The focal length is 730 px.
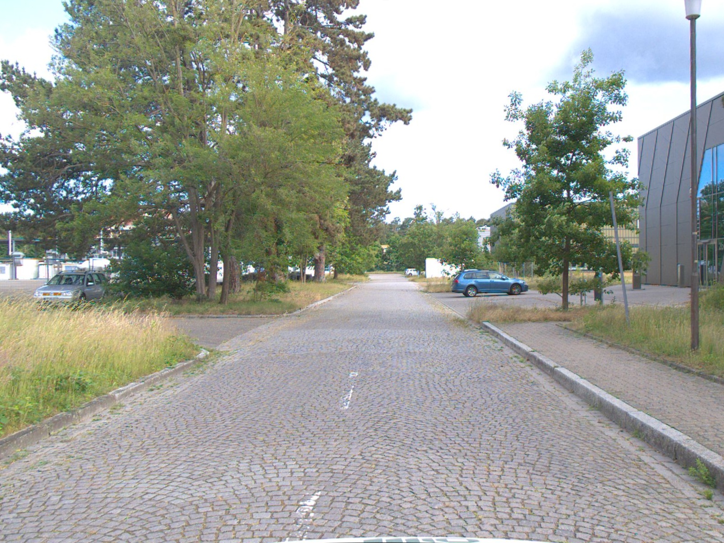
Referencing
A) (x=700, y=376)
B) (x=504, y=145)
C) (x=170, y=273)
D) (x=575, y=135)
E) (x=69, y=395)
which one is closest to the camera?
(x=69, y=395)

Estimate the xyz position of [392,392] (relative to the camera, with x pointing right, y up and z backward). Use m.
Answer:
(0.40, -1.45, -9.23)

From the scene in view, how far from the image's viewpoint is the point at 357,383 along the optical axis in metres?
9.86

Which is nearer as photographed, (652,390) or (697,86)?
(652,390)

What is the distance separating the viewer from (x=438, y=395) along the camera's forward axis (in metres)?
9.10

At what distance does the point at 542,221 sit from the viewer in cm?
2112

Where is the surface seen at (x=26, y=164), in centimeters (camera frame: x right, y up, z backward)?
(-1475, 447, -3253)

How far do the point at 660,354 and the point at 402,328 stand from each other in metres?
8.73

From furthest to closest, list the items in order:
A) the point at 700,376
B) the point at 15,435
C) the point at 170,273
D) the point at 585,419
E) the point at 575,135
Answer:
1. the point at 170,273
2. the point at 575,135
3. the point at 700,376
4. the point at 585,419
5. the point at 15,435

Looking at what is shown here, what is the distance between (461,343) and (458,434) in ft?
29.4

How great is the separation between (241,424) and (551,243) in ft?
50.0

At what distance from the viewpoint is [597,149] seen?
2120 cm

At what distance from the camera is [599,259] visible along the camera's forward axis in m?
23.0

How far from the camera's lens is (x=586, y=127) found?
71.0 feet

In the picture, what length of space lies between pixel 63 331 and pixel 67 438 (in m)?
3.40

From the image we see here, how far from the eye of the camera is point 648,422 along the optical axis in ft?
23.4

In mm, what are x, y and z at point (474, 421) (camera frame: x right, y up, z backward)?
(1146, -1455, -7426)

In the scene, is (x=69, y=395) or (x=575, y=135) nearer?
(x=69, y=395)

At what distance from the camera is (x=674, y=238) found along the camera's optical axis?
4454 cm

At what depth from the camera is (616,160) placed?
2022 centimetres

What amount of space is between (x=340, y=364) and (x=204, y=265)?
56.2 ft

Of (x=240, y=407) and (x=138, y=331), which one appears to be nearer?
(x=240, y=407)

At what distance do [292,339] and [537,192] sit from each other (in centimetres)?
861
